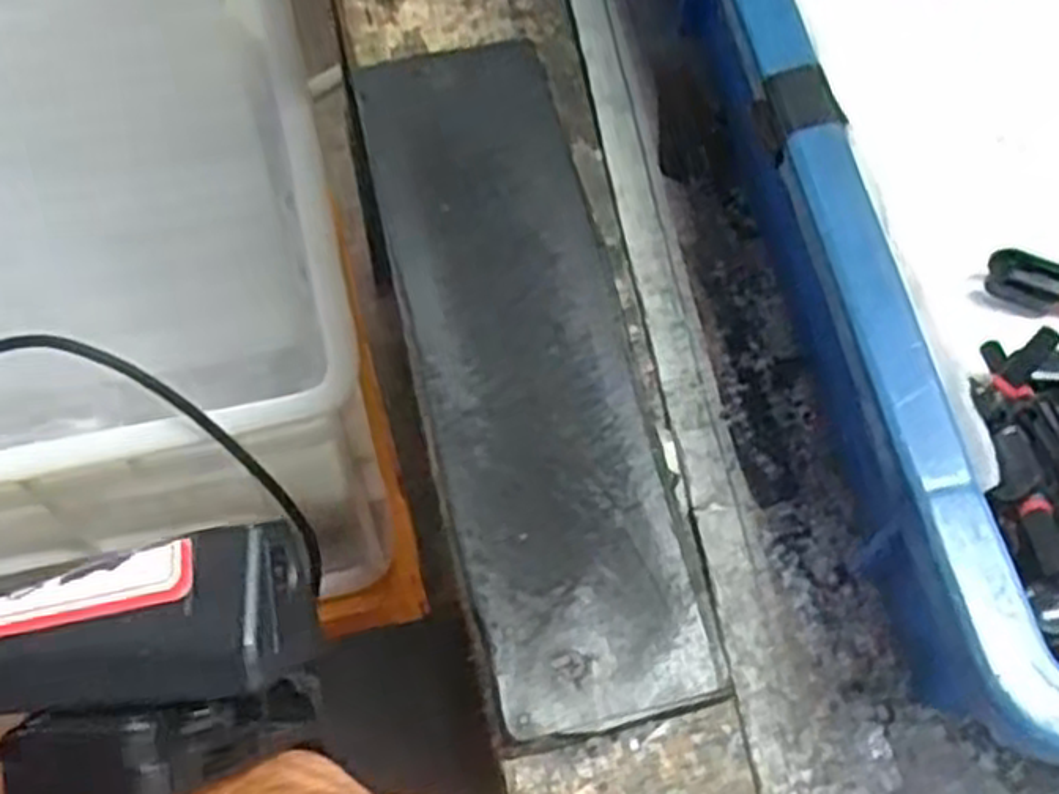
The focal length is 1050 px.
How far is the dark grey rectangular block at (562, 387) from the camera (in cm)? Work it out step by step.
Endpoints: (424, 57), (616, 726)
Physical size: about 19.7 cm
Size in the image = sqrt((616 - 424)^2 + (726 - 57)^2) = 696 px
Distance from the camera = focal length * physical size / size in the image = 1050 * 19.7 / 696 = 29.7 cm
